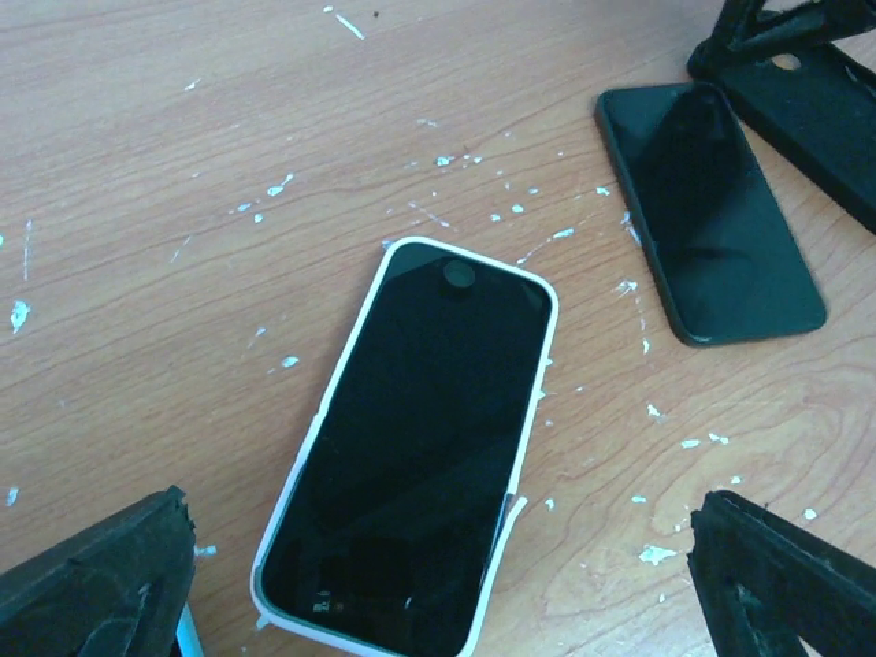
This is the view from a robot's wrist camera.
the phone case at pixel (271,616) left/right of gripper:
Left
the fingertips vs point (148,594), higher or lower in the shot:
Higher
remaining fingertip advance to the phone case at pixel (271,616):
4.1 centimeters
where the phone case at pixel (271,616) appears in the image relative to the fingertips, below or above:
Below
